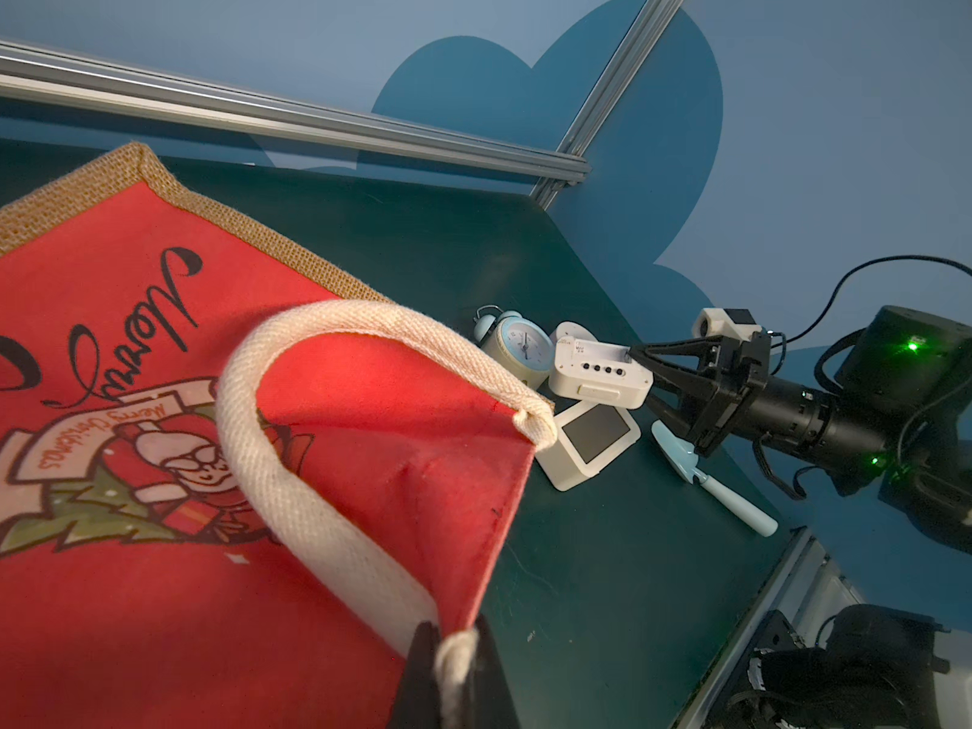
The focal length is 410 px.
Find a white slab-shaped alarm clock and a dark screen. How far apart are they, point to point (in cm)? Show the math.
White slab-shaped alarm clock: pixel (595, 376), depth ≈ 38.1 cm
Dark screen: pixel (590, 436), depth ≈ 45.7 cm
Gap in the image plane ≈ 6.4 cm
Depth gap = 45.7 − 38.1 = 7.6 cm
Distance = √(gap in the image plane² + depth gap²) = √(6.4² + 7.6²) = 9.9 cm
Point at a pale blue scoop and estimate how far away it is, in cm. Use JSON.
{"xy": [715, 489], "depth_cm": 56.6}
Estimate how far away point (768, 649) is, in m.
0.44
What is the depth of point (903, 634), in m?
0.34
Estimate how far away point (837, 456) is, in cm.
31.6
